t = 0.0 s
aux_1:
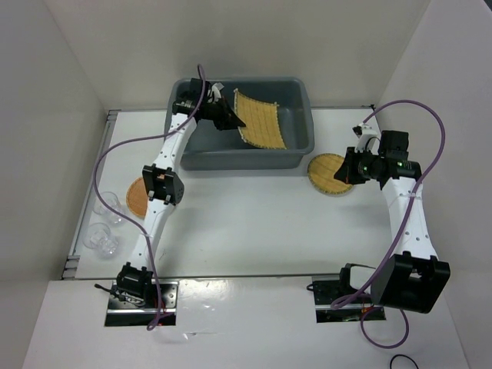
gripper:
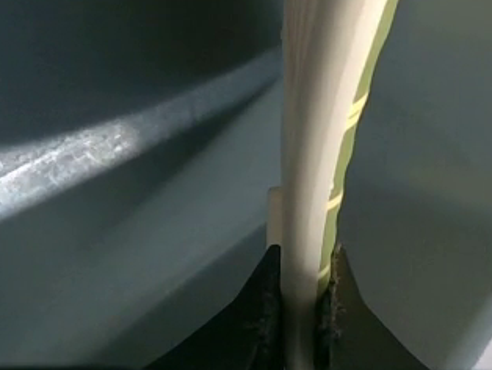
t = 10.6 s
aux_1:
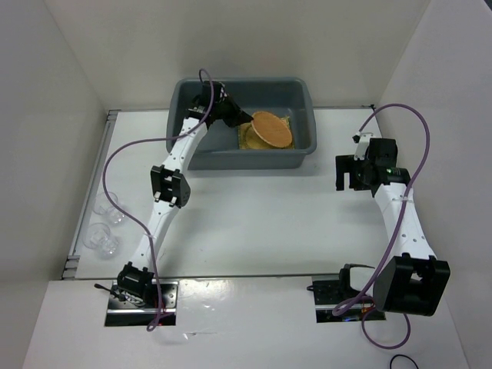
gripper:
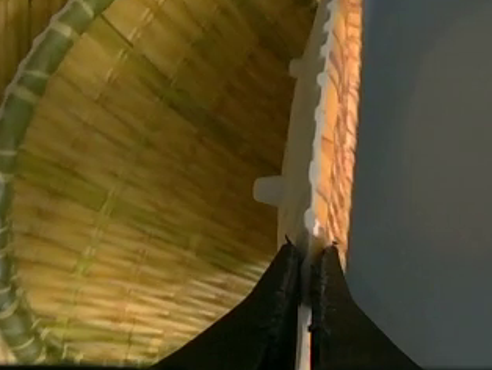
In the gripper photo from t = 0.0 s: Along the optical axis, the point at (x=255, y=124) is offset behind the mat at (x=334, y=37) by 0.259 meters.
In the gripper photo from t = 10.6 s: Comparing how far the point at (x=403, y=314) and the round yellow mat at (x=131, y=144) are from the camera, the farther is the point at (x=403, y=314).
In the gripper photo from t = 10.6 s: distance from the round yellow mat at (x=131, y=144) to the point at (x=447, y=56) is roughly 0.173 meters
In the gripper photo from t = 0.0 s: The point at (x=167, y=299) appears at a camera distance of 0.296 meters.
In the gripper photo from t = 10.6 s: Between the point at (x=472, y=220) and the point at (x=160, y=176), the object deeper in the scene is the point at (x=472, y=220).
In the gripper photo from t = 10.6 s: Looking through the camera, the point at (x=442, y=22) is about 0.302 meters away.
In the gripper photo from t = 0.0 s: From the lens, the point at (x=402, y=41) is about 0.348 meters away.
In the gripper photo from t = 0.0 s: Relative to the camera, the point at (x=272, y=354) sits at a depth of 0.081 meters.
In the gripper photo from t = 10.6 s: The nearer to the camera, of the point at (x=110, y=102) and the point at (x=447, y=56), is the point at (x=110, y=102).
